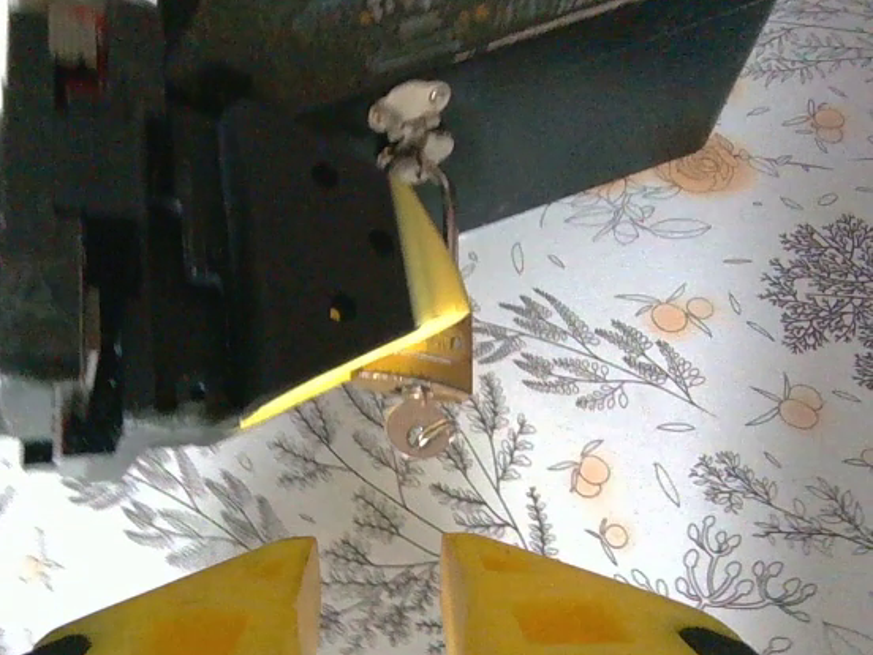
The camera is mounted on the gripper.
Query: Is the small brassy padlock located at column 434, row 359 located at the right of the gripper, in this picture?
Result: Yes.
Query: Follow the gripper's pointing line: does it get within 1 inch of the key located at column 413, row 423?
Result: Yes.
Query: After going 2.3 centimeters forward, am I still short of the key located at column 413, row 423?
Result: Yes.
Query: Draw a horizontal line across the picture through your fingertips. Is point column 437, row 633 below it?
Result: Yes.
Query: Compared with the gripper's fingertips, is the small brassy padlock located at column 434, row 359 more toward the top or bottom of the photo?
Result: Top.
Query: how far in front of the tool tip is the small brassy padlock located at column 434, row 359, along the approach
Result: Roughly 6.2 centimeters.
